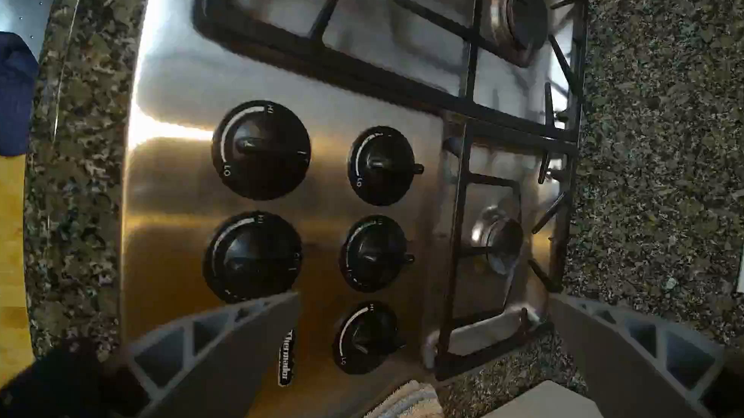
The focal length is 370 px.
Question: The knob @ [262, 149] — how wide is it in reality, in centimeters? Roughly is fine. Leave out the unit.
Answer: 7

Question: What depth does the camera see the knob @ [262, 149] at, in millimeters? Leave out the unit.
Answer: 238

